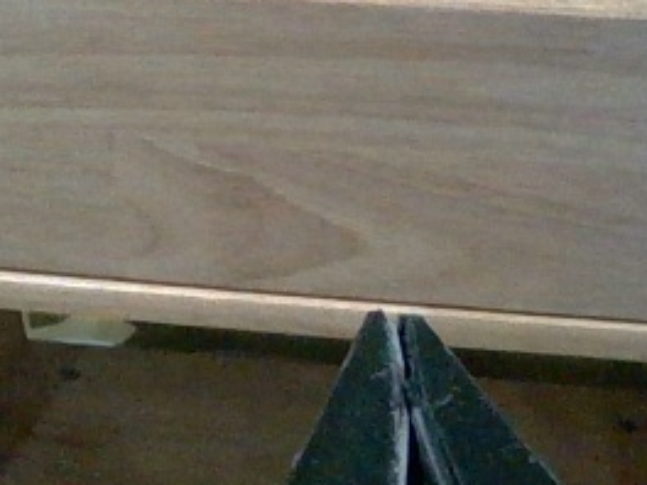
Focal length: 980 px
Which has the larger depth value, pixel (376, 106) or pixel (329, 481)? -> Pixel (376, 106)
Identify the one closer to the camera: pixel (638, 444) or pixel (469, 35). -> Pixel (469, 35)
distance from camera to pixel (204, 91)? A rough figure will do. Spell it out. -> Three hundred seven millimetres
How far is pixel (638, 444) away from pixel (469, 35)? A rough figure will do. Spell it out. -> Four hundred eighty-seven millimetres
